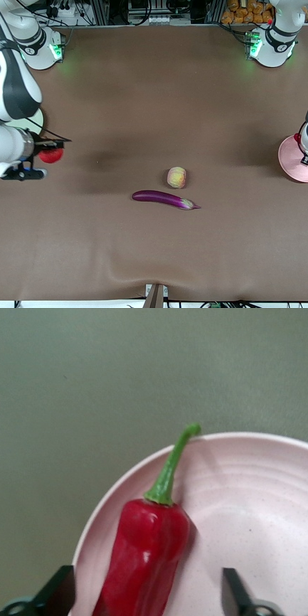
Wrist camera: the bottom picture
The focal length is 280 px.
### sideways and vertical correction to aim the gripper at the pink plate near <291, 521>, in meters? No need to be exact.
right: 0.08 m, up: 0.04 m

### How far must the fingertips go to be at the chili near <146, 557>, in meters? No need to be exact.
0.03 m

